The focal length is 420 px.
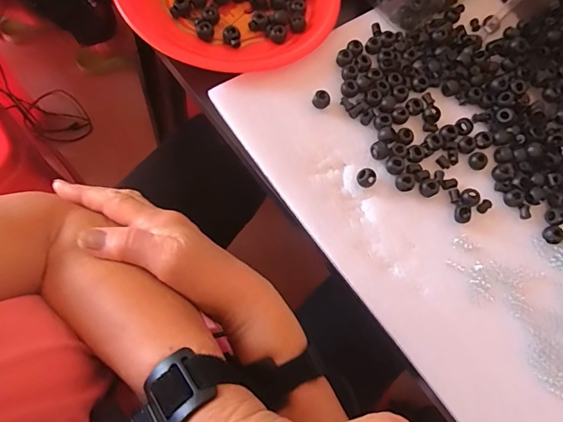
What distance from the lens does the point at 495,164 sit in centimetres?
42.1

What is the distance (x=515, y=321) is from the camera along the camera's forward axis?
367 millimetres

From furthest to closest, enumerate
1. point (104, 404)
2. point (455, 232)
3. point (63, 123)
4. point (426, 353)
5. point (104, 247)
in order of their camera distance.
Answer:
1. point (63, 123)
2. point (455, 232)
3. point (426, 353)
4. point (104, 247)
5. point (104, 404)

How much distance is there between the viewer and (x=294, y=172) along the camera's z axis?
396 millimetres

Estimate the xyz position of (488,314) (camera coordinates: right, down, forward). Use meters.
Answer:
(0.180, 0.090, 0.367)

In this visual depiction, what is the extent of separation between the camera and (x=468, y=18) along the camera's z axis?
48.0 centimetres

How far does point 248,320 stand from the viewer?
0.30 metres

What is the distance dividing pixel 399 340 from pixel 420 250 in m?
0.08

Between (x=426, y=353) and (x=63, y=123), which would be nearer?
(x=426, y=353)

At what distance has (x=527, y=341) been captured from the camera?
36.3 centimetres

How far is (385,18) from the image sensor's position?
1.516 ft

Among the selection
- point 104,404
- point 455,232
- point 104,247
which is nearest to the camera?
point 104,404

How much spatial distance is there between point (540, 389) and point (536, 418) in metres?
0.02

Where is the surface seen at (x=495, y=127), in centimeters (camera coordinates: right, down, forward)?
(21.6, -8.5, 42.7)

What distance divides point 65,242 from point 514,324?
1.204ft

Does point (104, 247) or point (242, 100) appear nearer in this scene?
point (104, 247)

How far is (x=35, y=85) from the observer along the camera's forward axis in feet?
3.79

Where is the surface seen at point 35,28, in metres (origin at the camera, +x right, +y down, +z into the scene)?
(-0.711, -0.529, 1.218)

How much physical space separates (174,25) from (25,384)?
353mm

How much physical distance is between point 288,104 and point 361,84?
7.5 centimetres

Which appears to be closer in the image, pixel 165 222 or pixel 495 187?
pixel 165 222

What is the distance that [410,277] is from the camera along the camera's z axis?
1.222ft

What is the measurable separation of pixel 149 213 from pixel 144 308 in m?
0.08
